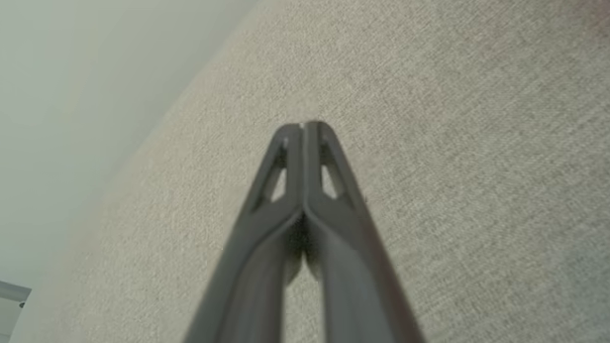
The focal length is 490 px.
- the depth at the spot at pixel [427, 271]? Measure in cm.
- Approx. 18.0 centimetres
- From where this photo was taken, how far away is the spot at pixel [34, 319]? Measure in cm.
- Approx. 56.7 centimetres
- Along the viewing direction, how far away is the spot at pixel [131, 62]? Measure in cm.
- Approx. 78.8 centimetres
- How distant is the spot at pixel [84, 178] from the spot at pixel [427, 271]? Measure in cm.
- Approx. 91.3 centimetres
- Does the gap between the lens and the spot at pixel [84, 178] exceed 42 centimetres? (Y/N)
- Y
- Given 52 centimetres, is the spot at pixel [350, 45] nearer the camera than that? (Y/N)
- Y
